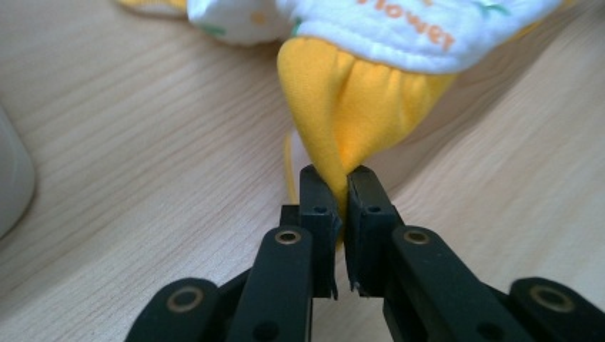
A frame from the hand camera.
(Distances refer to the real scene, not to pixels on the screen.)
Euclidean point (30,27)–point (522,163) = 27.2cm
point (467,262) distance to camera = 12.8cm
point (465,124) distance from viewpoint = 16.0cm
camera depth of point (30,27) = 17.2cm
